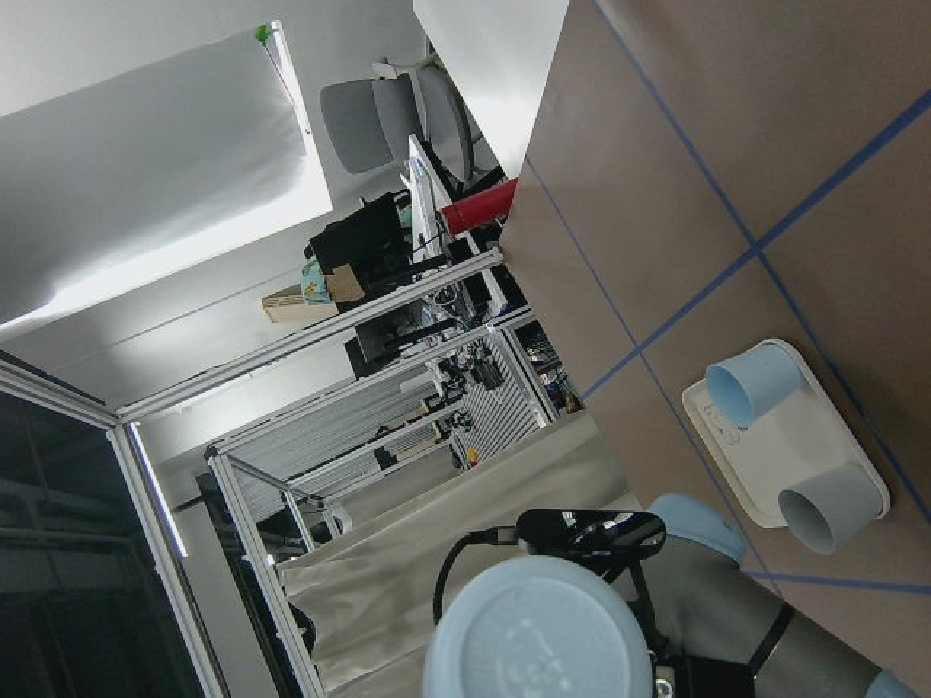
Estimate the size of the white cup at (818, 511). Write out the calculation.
True span ≈ 9.8 cm
Edge pixels: (793, 533), (865, 473)
Apparent span = √((865 - 793)² + (533 - 473)²) = 94 px
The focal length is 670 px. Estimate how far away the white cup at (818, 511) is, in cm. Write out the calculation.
Depth = focal length × true span / apparent span = 670 × 9.8 / 94 = 69.9 cm
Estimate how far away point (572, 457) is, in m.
2.023
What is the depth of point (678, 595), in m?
0.532
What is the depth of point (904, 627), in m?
0.770
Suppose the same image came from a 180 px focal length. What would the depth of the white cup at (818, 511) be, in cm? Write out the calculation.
Depth = focal length × true span / apparent span = 180 × 9.8 / 94 = 18.8 cm
